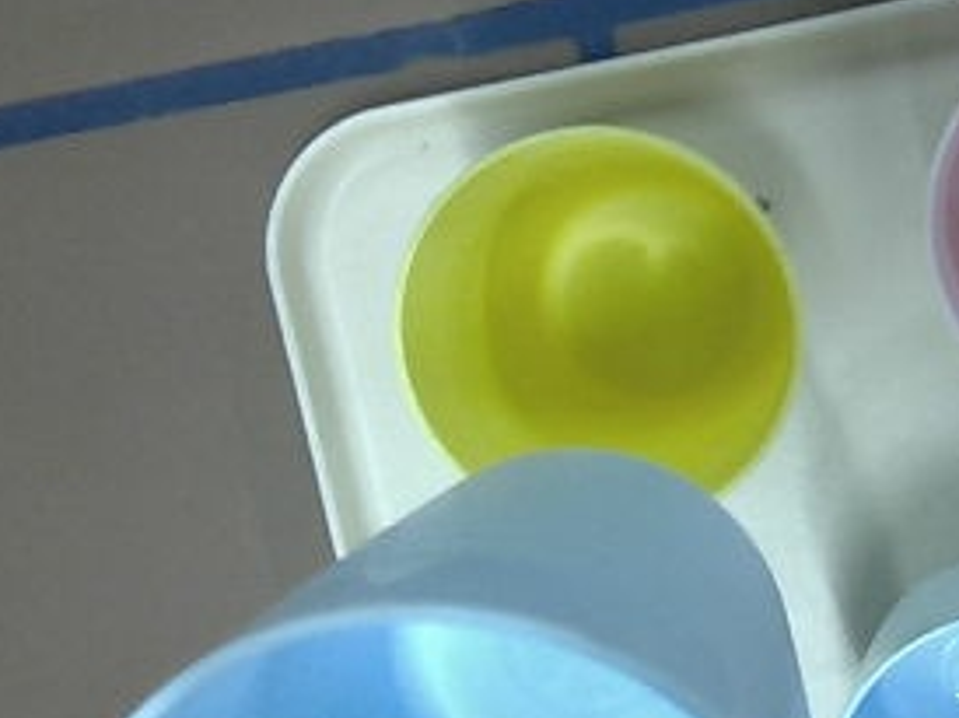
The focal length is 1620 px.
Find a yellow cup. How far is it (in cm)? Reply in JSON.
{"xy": [600, 292], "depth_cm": 34.7}
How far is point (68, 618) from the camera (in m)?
0.39
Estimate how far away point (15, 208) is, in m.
0.38
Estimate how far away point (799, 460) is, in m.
0.37
